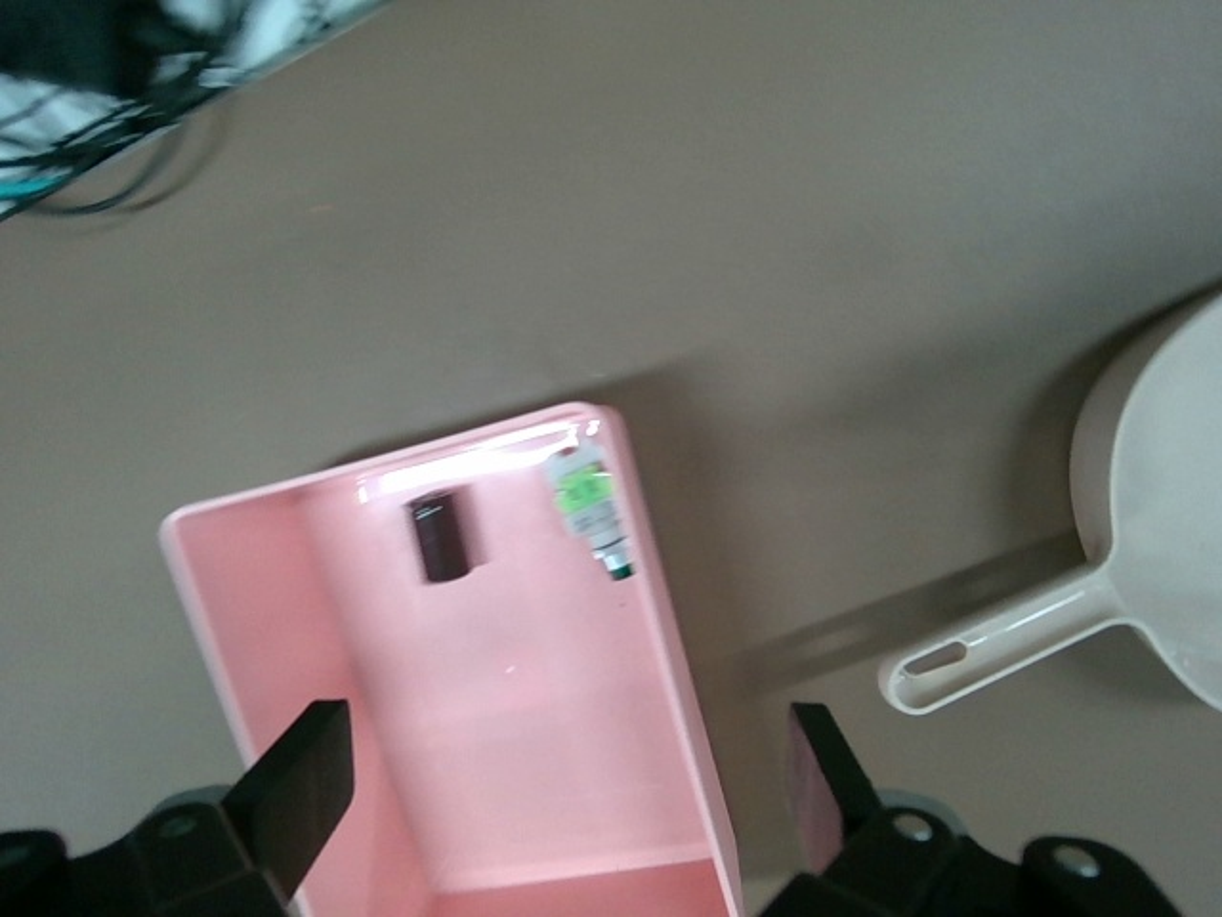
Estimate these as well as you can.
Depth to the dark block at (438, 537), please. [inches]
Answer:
17.6in
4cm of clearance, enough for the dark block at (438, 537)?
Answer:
Yes
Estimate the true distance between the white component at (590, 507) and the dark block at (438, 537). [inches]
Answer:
3.9in
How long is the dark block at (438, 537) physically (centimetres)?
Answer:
5.4cm
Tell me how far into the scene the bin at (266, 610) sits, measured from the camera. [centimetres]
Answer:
43.4cm
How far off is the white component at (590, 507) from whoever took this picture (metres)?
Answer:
0.419m
